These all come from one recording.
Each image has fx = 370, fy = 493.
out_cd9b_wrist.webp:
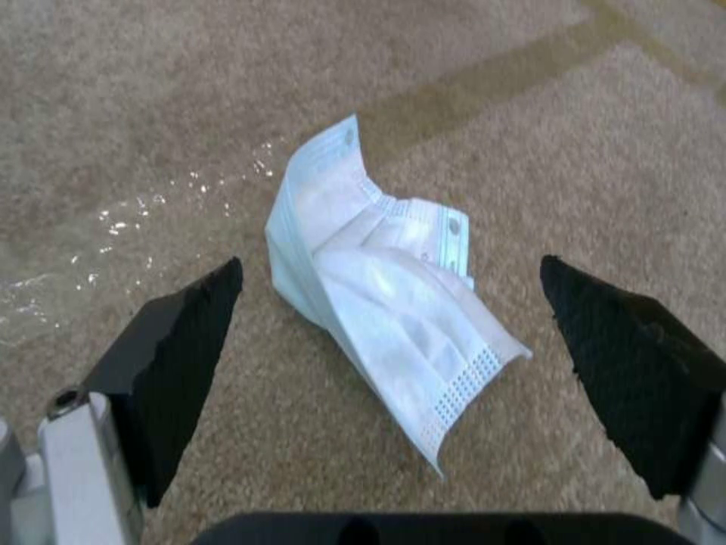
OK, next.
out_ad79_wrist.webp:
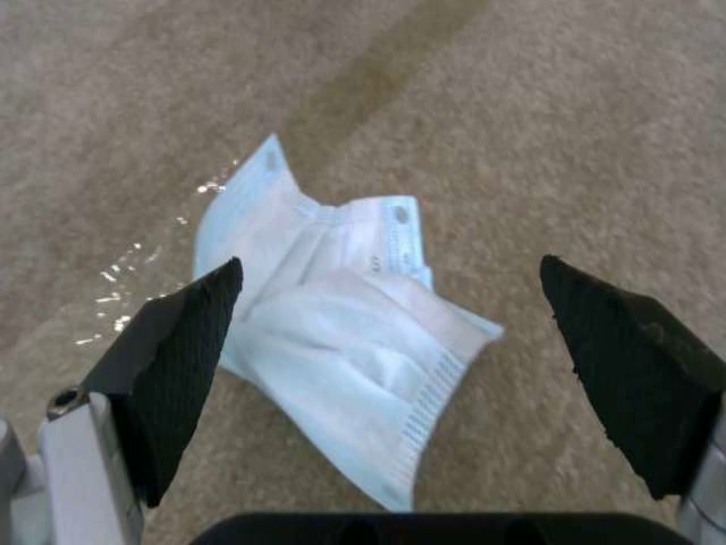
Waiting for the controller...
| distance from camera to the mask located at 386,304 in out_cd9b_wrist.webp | 6 inches |
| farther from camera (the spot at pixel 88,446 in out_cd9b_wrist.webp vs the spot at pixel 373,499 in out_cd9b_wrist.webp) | the spot at pixel 373,499 in out_cd9b_wrist.webp |
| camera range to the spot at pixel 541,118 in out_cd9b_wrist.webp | 12 inches |
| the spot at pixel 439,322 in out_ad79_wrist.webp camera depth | 6 inches |
